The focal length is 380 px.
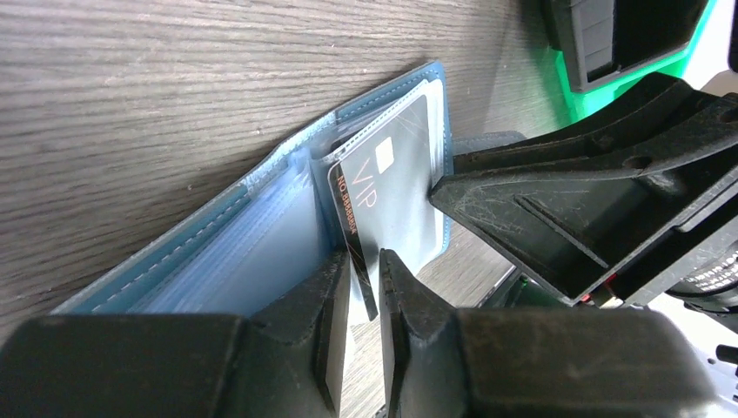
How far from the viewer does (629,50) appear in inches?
9.71

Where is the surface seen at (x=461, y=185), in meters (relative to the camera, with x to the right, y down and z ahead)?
(0.040, -0.011, 0.161)

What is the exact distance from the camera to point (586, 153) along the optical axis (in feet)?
0.552

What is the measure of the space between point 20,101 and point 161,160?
0.086 feet

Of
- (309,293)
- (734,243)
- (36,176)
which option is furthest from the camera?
(734,243)

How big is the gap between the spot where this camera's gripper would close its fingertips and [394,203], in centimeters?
2.5

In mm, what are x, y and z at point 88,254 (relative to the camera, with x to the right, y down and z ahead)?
(-61, 9, 80)

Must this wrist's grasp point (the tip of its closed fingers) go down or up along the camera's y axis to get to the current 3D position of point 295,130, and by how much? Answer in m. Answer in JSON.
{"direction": "up", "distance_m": 0.042}

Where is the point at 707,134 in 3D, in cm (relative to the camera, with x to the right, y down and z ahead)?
(12.0, -2.7, 13.1)

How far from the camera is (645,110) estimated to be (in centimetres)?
16.3

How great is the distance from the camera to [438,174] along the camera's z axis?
0.570 feet

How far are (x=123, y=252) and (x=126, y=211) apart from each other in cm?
1.0

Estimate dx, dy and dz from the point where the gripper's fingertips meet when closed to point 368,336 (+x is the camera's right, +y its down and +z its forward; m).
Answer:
(0.002, 0.050, 0.056)

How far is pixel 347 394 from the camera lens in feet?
0.692

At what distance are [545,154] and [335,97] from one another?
4.07 inches

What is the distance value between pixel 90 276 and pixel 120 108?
3.8cm

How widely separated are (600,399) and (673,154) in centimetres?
14.2

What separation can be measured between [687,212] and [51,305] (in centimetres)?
19.6

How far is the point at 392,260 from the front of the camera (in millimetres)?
125

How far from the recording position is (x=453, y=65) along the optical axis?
0.573ft

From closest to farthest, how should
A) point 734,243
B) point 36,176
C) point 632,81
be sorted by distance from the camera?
point 36,176 < point 734,243 < point 632,81

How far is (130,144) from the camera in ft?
0.260

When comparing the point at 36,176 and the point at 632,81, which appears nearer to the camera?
the point at 36,176

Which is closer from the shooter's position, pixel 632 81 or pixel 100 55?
pixel 100 55

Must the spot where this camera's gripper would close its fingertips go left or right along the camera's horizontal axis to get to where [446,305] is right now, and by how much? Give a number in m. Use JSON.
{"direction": "right", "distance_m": 0.020}

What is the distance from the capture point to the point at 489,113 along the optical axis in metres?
0.229

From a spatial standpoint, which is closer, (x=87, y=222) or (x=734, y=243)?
(x=87, y=222)
